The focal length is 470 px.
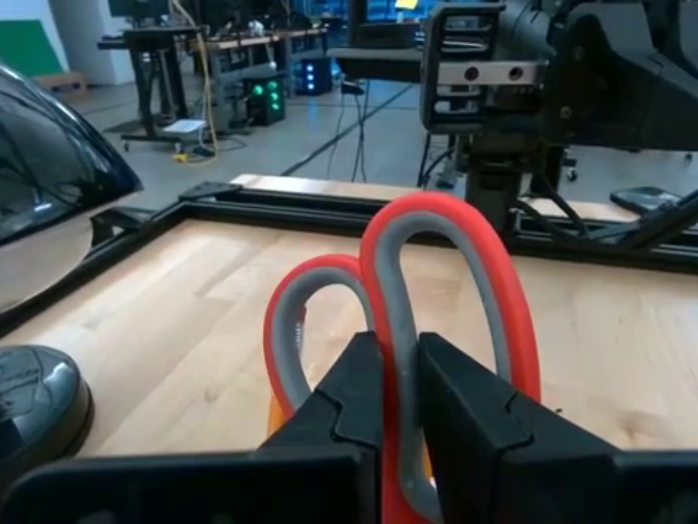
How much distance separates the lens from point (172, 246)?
0.453m

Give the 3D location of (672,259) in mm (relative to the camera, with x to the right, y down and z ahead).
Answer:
(267, -2, 382)

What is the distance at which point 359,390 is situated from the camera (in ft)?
0.245

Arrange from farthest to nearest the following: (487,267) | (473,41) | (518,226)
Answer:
(518,226)
(473,41)
(487,267)

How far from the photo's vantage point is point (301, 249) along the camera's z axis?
436 millimetres

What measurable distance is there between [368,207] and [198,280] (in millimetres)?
181

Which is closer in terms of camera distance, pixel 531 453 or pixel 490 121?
pixel 531 453

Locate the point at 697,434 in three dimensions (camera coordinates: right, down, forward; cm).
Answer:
(18.8, 9.3, 24.8)

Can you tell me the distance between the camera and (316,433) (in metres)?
0.062

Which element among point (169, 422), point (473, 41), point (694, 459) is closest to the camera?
point (694, 459)

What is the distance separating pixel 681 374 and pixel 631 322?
0.052 m

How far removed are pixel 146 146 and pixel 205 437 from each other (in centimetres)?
371.8

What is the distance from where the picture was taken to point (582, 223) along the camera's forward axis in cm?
41.8

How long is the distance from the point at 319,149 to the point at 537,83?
313.5cm

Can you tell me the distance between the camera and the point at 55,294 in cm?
39.0

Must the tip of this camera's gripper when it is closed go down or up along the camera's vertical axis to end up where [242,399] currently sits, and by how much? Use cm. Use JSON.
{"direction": "down", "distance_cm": 6.3}

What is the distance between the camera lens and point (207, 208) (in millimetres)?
503

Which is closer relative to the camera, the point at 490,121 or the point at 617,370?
the point at 490,121

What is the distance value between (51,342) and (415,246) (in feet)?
0.982

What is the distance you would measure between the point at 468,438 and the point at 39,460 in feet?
0.838

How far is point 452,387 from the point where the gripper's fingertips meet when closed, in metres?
0.034

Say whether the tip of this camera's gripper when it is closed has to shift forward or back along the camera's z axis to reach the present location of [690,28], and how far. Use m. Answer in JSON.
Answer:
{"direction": "forward", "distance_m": 0.051}

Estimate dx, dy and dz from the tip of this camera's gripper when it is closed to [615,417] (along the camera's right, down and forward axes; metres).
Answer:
(0.139, 0.067, 0.151)

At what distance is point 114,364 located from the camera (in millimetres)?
314

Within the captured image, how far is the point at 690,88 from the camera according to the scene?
158 millimetres

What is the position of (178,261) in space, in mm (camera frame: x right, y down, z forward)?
(-155, -1, 430)

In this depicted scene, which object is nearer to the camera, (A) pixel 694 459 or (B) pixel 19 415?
(A) pixel 694 459
